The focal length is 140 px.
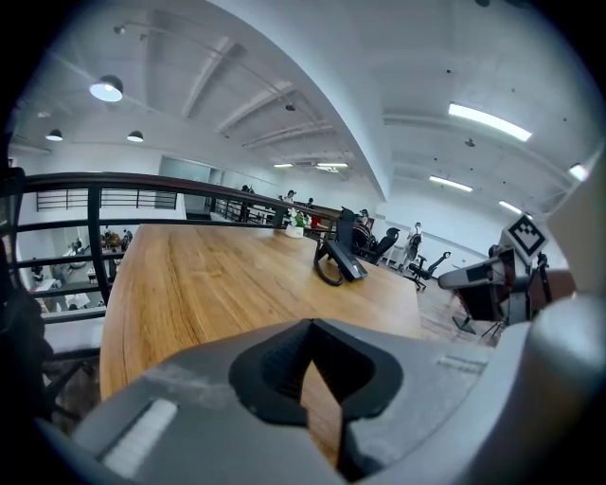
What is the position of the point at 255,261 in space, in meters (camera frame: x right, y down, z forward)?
(-0.159, 0.050, 0.444)

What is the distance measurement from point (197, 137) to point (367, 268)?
6.716m

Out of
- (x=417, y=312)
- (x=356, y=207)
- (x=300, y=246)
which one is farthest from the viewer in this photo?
(x=356, y=207)

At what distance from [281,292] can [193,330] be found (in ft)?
0.659

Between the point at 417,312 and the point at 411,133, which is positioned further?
the point at 411,133

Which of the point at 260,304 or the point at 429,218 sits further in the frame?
the point at 429,218

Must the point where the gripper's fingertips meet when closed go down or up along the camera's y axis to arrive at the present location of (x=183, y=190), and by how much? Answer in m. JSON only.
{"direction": "up", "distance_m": 0.351}

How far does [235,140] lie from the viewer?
4883mm

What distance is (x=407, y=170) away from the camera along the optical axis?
392.8cm

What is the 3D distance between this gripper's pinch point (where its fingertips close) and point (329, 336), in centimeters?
3.0

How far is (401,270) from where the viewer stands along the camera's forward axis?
3.976 m

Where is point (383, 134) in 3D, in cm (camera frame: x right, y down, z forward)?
(178.1, -255.8, 251.9)

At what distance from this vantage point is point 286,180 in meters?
6.031

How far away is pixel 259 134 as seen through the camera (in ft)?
14.336

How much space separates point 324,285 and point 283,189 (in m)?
6.346

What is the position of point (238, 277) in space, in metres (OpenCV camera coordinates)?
(-0.166, 0.077, 0.334)

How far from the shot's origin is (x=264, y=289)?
320mm

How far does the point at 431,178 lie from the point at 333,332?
16.556 ft

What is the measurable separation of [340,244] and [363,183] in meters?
5.401

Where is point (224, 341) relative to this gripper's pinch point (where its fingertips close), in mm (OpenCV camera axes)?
(-53, 0, -45)

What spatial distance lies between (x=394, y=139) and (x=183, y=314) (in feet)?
15.458

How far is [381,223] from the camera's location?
4.767m

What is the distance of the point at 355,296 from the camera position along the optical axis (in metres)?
0.392

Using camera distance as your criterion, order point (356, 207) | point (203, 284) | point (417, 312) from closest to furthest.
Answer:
point (203, 284) < point (417, 312) < point (356, 207)

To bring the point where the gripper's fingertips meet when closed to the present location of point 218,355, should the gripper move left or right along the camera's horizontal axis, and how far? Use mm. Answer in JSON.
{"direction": "left", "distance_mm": 49}

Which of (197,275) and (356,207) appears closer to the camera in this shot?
(197,275)

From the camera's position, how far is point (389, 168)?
143.45 inches
